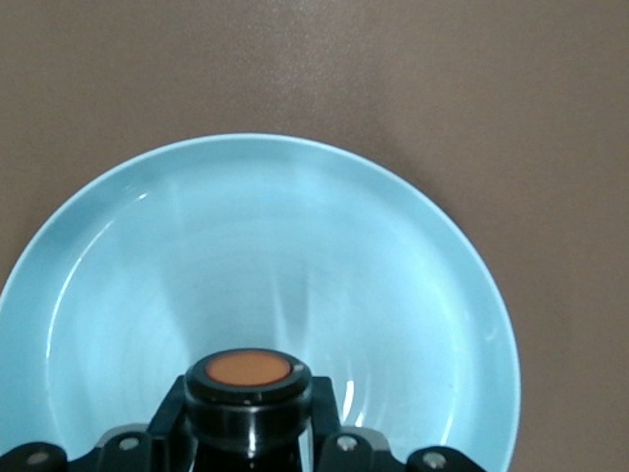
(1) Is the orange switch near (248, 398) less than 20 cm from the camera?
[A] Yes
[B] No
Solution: [A]
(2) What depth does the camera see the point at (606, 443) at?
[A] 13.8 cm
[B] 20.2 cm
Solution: [B]
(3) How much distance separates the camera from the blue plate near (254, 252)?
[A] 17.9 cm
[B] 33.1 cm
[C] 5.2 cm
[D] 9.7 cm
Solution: [A]
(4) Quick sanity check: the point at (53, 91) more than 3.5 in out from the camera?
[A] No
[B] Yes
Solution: [B]
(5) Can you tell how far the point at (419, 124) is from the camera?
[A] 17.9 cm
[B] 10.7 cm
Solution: [A]
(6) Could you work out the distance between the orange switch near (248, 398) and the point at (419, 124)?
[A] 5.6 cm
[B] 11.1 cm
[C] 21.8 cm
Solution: [B]
